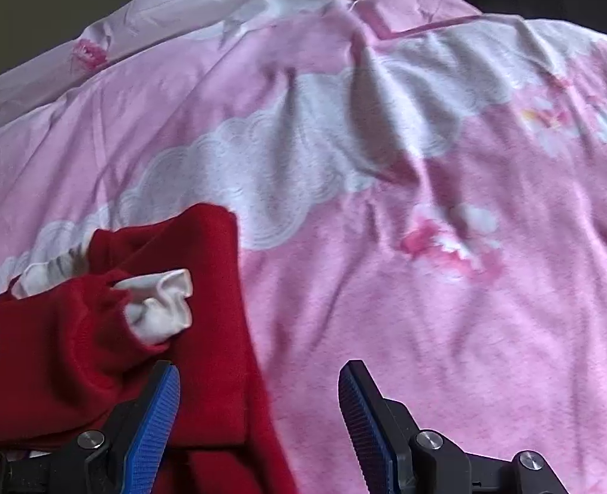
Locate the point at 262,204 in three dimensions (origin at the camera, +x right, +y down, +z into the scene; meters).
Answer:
(-0.032, -0.033, 0.287)

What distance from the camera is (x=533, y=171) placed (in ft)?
0.742

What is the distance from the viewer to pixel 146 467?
72mm

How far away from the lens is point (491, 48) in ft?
0.919

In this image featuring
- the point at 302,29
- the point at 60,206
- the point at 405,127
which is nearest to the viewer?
the point at 405,127

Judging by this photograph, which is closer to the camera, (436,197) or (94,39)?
(436,197)

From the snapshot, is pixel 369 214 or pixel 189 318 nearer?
pixel 189 318

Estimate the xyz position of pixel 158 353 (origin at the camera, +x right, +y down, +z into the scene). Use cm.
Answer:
(-7.9, 5.8, 18.6)

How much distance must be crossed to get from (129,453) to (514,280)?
0.214 m

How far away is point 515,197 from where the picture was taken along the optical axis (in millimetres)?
225

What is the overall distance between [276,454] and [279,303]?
9.8 centimetres

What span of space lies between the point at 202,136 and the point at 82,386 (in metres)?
0.234

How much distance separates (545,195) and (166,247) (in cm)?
26.7

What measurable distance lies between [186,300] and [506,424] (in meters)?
0.190

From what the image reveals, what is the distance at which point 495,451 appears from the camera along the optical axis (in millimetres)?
140

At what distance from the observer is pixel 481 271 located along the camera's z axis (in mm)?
208

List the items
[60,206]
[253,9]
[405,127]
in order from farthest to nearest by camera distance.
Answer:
[253,9] → [60,206] → [405,127]

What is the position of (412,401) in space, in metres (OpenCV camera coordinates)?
(0.057, 0.076, 0.168)

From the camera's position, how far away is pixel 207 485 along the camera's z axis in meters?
0.144

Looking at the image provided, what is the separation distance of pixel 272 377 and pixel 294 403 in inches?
0.86

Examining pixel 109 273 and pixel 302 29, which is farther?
pixel 302 29

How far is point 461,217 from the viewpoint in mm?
233

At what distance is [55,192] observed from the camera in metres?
0.349
